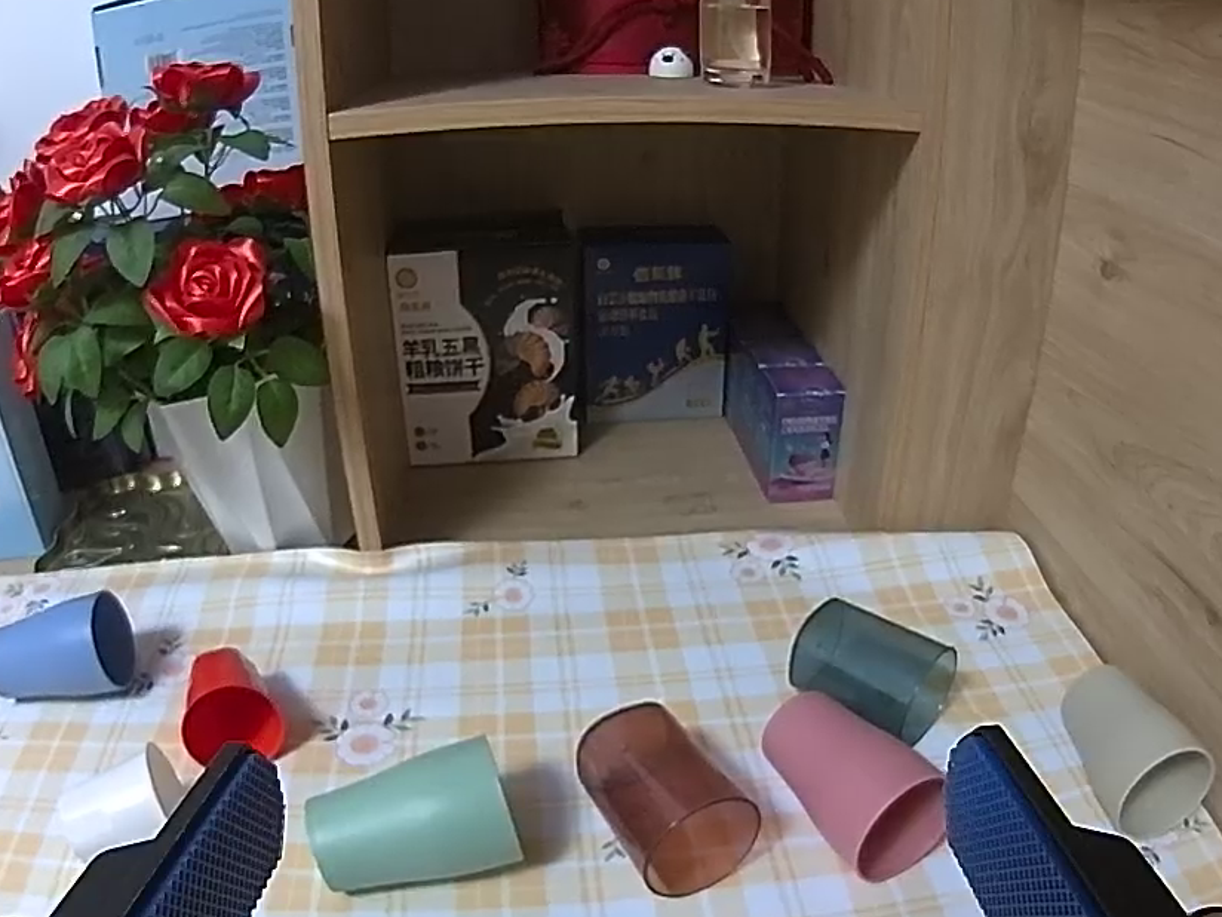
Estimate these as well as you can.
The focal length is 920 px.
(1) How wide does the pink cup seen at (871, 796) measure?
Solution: 62 millimetres
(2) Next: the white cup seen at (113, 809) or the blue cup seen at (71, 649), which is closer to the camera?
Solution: The white cup
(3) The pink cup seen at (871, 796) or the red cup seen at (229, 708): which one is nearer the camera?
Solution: The pink cup
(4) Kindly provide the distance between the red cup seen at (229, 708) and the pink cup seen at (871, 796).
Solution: 386 millimetres
